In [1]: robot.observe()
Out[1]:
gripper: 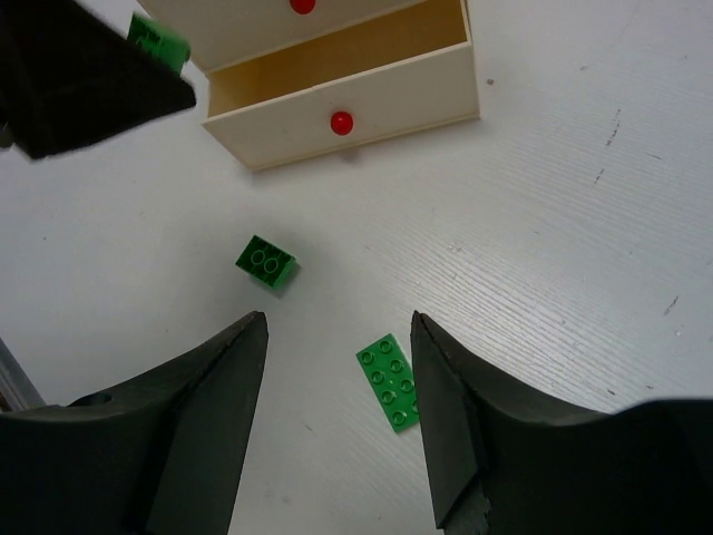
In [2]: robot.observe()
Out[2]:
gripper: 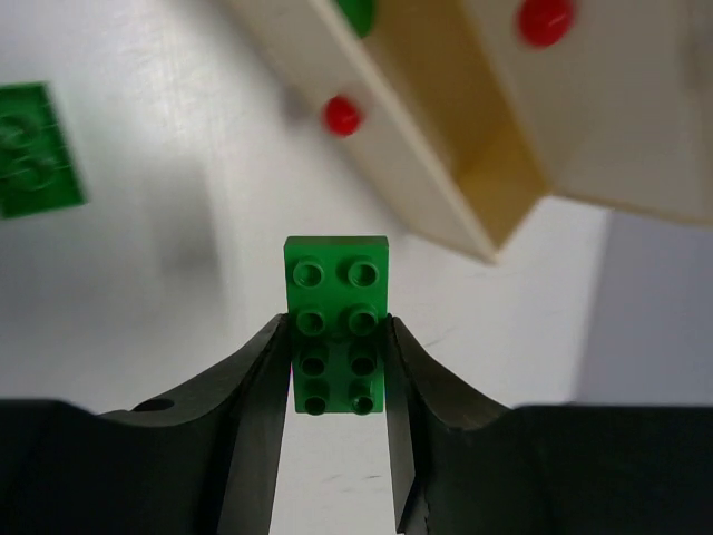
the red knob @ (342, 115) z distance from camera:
19.8 centimetres.
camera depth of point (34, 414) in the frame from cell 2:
3.4 centimetres.
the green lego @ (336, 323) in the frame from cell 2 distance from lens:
13.9 centimetres.
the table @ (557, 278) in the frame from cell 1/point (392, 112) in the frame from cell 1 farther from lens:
Point (392, 112) in the frame from cell 1.
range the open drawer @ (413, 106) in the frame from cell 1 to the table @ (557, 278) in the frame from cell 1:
17.6 centimetres.
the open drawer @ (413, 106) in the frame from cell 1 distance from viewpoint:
35.4 centimetres.
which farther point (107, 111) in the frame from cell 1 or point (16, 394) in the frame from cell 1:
Point (16, 394) in the frame from cell 1.
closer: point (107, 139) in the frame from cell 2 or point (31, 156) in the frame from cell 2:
Point (31, 156) in the frame from cell 2.
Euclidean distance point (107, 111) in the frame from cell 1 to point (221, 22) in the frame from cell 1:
19.1 centimetres.
